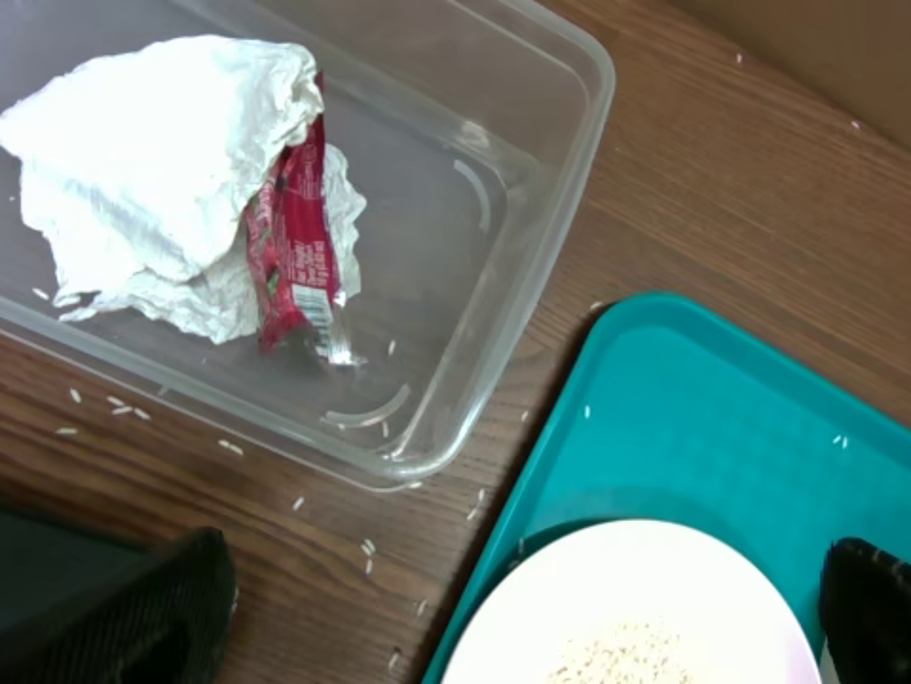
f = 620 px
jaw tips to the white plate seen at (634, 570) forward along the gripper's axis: 5.6 in
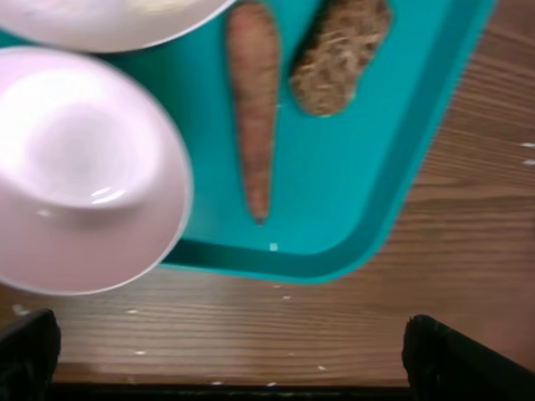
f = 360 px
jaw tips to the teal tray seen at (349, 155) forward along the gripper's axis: 5.8 in
